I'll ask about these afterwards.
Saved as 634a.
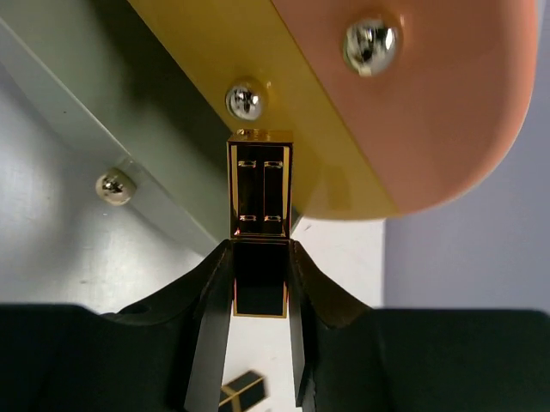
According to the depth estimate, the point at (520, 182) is 41.3 centimeters from the camera.
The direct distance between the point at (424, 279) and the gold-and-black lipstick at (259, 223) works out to 42.9 centimeters.
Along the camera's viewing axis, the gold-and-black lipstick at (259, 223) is 13.3 centimeters out.
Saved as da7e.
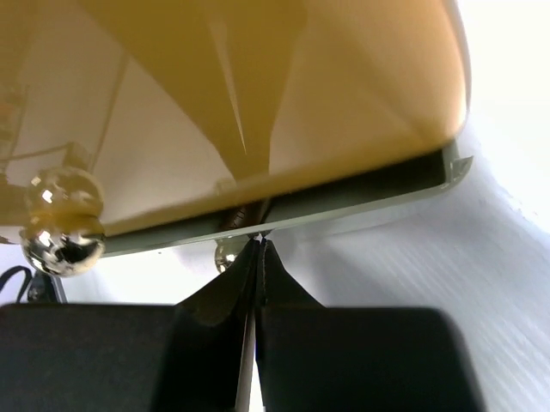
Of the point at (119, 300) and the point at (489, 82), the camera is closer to the point at (489, 82).
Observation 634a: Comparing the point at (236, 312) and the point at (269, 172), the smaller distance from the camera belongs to the point at (269, 172).
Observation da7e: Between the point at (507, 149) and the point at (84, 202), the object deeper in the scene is the point at (507, 149).
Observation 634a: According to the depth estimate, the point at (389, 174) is 18.3 centimeters from the camera.
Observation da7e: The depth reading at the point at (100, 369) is 3.0 centimeters.
